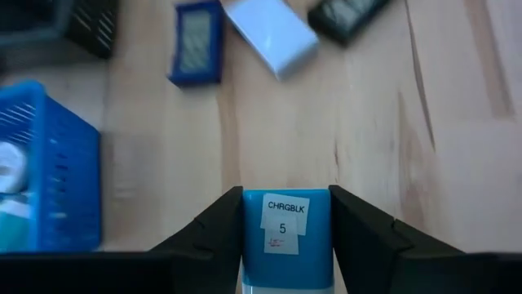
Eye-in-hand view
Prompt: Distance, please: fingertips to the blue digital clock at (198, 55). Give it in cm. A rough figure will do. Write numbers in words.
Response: Twelve centimetres.

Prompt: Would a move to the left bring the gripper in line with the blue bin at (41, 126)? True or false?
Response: True.

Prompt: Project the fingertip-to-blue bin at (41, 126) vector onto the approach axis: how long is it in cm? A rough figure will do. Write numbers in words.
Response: Five centimetres.

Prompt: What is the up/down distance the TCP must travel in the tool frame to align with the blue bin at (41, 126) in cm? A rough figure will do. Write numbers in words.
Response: Up two centimetres.

